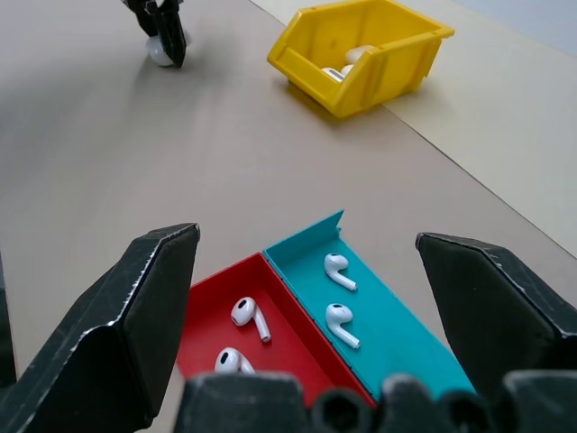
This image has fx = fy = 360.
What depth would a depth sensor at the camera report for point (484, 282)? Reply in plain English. Looking through the camera, point (484, 282) is about 73 mm away.
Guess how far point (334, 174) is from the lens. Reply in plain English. From the lens, point (334, 174) is about 326 mm away.
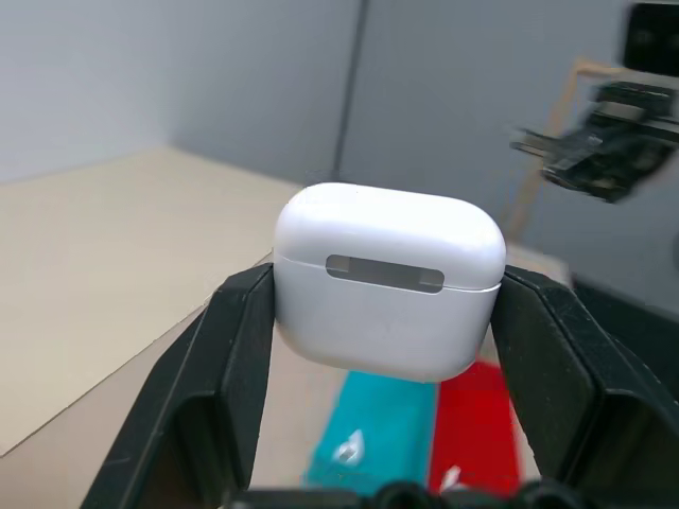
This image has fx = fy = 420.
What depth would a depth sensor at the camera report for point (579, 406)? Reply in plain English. Looking through the camera, point (579, 406) is about 62 mm away.
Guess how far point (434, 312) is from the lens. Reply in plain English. From the lens, point (434, 312) is about 89 mm away.
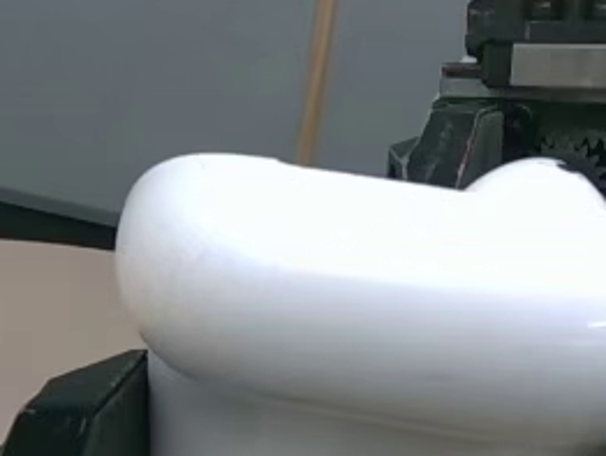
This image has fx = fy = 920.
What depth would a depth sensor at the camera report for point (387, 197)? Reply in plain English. Looking through the camera, point (387, 197) is about 81 mm away.
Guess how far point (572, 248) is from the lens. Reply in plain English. From the lens, point (572, 248) is about 76 mm away.
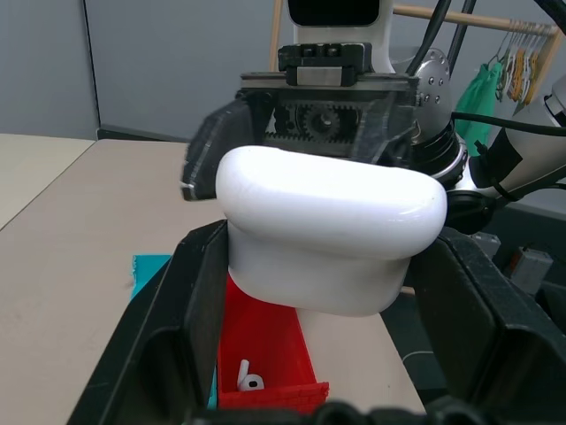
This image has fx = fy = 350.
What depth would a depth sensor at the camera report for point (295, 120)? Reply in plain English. Looking through the camera, point (295, 120) is about 157 mm away.
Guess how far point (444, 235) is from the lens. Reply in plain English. From the lens, point (444, 235) is about 81 mm away.
